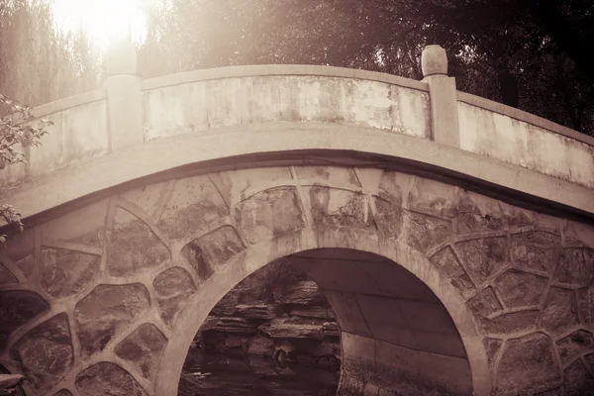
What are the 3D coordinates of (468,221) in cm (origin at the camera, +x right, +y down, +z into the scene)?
(187, 25, 755)

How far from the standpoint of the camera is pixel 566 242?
8.02 metres

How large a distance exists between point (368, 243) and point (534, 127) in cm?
251

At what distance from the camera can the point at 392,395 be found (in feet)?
30.0

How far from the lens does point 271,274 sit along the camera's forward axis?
16.9 meters

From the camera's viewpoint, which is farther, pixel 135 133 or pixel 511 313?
pixel 511 313

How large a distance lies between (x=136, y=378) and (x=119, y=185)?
1648 millimetres

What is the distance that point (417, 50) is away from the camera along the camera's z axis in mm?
17594

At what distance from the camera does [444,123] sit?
7.27 meters

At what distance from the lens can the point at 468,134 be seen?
24.5 feet

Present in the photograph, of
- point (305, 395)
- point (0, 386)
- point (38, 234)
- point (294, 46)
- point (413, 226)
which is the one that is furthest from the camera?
point (294, 46)

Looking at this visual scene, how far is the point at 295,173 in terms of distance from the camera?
6.75 m

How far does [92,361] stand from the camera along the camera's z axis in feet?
18.9

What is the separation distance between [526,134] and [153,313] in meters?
4.56

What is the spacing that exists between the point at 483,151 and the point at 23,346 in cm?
495

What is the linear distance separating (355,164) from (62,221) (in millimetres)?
2867

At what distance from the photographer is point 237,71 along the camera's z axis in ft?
21.5

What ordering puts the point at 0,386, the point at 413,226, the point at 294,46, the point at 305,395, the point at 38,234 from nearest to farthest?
the point at 0,386, the point at 38,234, the point at 413,226, the point at 305,395, the point at 294,46

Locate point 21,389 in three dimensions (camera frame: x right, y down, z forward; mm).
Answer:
(-2162, 1502, 5449)

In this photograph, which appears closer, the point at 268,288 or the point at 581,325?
the point at 581,325

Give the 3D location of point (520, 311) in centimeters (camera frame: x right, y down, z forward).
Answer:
(247, 126, 770)

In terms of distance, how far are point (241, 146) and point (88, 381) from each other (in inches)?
94.5

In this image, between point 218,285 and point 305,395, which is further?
point 305,395
